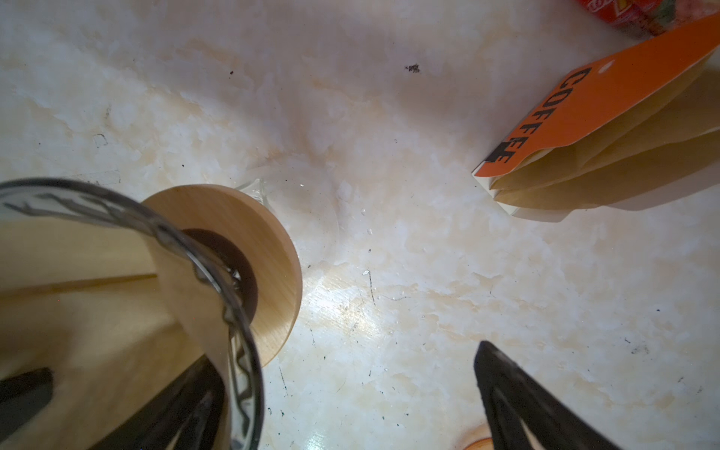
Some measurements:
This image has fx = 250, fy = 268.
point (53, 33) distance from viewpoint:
234 mm
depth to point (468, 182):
232 mm
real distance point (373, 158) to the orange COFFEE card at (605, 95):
158 mm
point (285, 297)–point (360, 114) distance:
166 mm
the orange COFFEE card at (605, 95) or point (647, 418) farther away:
point (647, 418)
